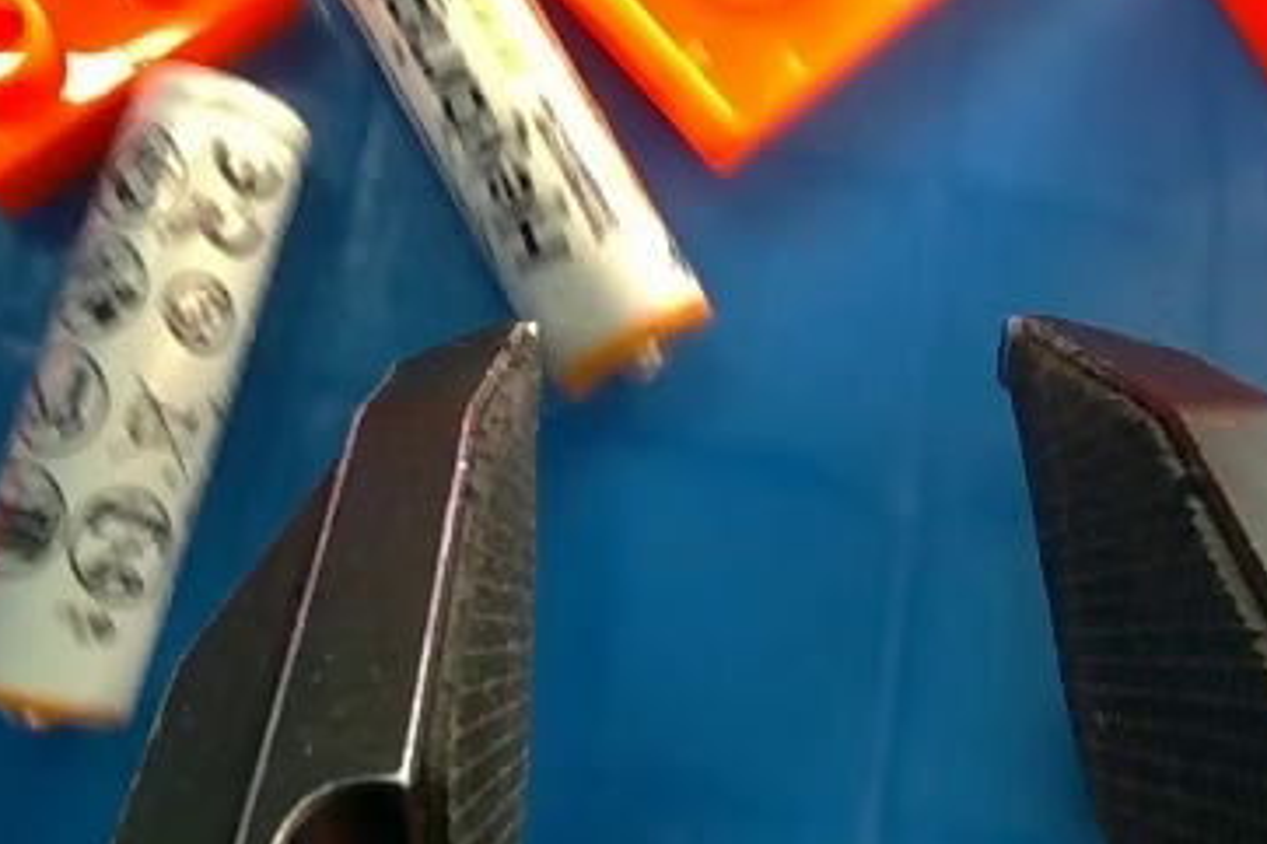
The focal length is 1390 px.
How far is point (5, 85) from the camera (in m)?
0.108
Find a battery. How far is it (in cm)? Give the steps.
Pixel: (572, 236)
Edges: (426, 141), (565, 61)
Apparent size = √((565 - 426)² + (141 - 61)²) = 160 px
Physical size ≈ 1.3 cm
Distance = focal length × physical size / apparent size = 1390 × 1.3 / 160 = 11.3 cm
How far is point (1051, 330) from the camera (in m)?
0.104
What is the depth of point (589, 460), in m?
0.116
